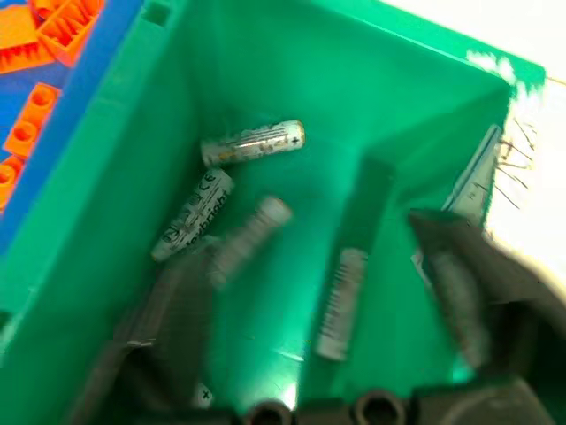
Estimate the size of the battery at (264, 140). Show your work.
Physical size ≈ 5.2 cm
Edge pixels: (203, 155), (304, 132)
Size in the image = √((304 − 203)² + (155 − 132)²) = 104 px
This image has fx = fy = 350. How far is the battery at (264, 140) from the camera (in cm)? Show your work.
Depth = focal length × physical size / size in the image = 350 × 5.2 / 104 = 17.5 cm
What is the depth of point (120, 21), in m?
0.115
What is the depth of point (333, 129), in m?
0.183
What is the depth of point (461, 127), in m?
0.134
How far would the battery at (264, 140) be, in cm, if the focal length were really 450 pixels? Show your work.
Depth = focal length × physical size / size in the image = 450 × 5.2 / 104 = 22.5 cm
